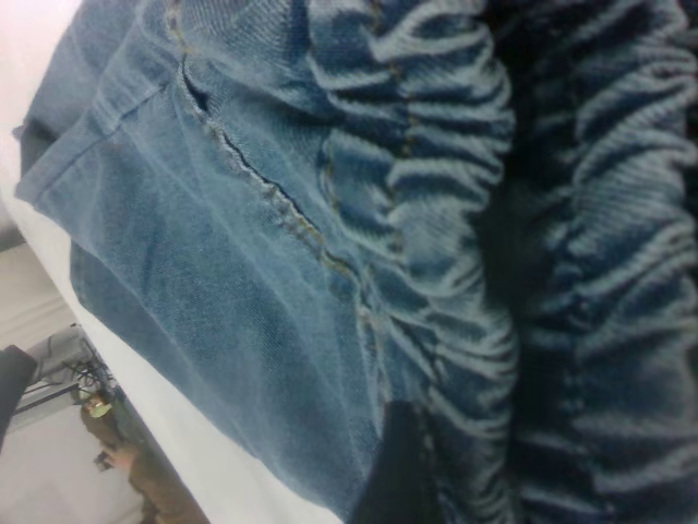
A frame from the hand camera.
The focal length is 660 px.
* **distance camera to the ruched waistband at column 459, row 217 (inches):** 5
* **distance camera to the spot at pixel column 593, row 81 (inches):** 4
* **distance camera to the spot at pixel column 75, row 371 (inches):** 91
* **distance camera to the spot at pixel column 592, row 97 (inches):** 4
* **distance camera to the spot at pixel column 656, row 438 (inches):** 4
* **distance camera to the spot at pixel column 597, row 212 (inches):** 4
